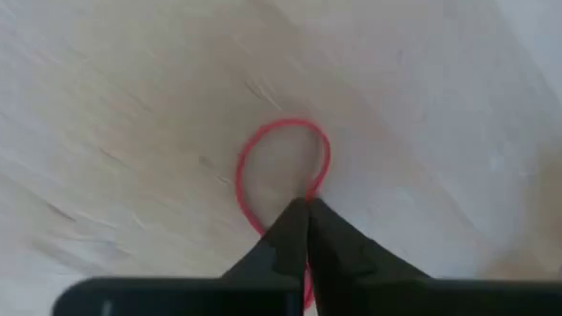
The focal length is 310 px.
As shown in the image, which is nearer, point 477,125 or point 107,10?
point 107,10

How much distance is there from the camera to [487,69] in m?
0.09

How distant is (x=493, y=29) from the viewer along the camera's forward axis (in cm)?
8.7

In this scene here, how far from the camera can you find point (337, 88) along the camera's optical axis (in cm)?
8.9

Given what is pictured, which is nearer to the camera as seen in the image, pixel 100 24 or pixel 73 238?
pixel 100 24

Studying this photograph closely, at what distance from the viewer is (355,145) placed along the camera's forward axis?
9.5cm

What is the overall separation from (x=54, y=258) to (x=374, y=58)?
118mm

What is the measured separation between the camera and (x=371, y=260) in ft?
0.20

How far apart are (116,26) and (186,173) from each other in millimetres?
43

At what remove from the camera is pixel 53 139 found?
3.35 inches

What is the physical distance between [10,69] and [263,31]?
66 millimetres

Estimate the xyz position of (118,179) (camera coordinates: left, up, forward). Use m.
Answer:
(0.049, -0.006, 0.091)

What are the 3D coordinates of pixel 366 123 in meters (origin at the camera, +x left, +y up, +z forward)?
(-0.025, 0.010, 0.093)

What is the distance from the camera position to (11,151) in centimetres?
8.5

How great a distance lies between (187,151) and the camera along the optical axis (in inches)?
3.57

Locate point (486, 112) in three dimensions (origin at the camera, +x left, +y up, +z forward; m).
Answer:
(-0.063, 0.014, 0.096)

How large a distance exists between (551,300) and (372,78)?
66 millimetres

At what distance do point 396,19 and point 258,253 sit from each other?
70 millimetres

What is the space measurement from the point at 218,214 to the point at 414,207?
6.6 cm

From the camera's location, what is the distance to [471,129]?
0.10 meters

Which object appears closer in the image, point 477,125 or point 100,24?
point 100,24
